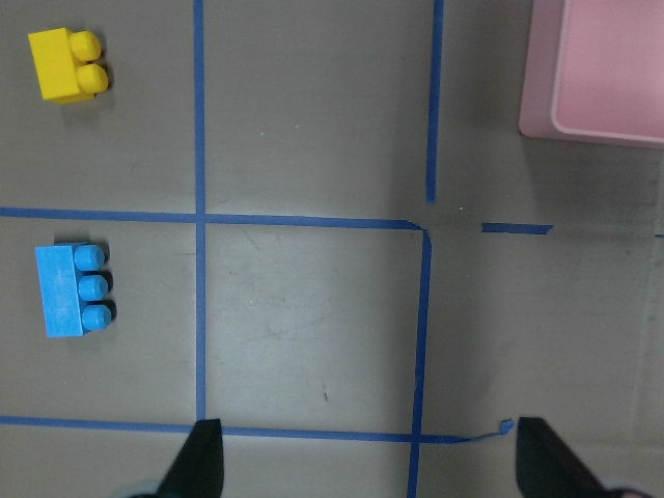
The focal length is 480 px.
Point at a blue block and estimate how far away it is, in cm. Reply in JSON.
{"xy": [73, 289], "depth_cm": 48.8}
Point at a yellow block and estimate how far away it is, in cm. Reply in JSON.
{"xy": [63, 52], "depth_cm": 45.8}
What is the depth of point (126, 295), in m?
0.521
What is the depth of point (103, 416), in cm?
53.9
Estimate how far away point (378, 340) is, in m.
0.523
